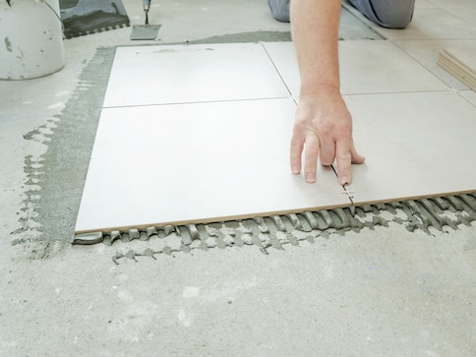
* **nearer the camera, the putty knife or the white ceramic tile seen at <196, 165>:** the white ceramic tile
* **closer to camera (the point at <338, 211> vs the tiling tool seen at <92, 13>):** the point at <338, 211>
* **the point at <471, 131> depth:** 1.52 m
